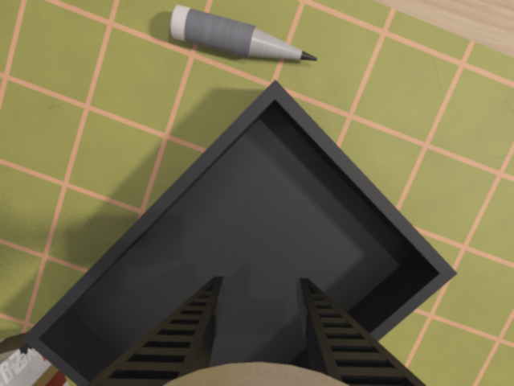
Q: Relative to where the hand is now, is the marker left or right?
A: Easy: left.
Q: Relative to where the hand is now, is the spot at pixel column 208, row 14 left or right?
A: Easy: left.
Q: Relative to where the hand is now, is the spot at pixel column 95, row 209 left or right?
A: Easy: left.
Q: Relative to where the hand is now, is the spot at pixel column 323, row 136 left or right?
A: Easy: right.
Q: What is the fingertip distance to the tray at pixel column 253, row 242?
A: I'd put it at 3.5 inches.
